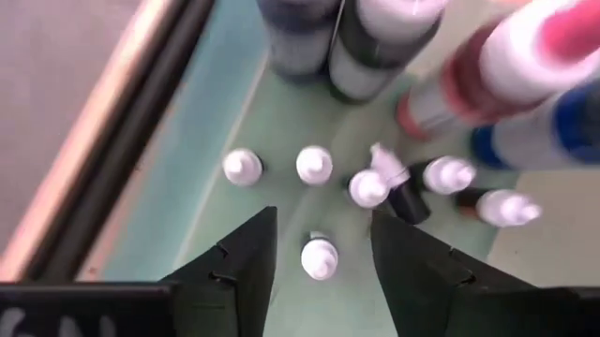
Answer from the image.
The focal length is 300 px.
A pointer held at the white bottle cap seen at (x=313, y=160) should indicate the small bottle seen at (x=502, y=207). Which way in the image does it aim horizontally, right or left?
right
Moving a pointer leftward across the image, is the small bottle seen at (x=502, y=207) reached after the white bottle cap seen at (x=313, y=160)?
no
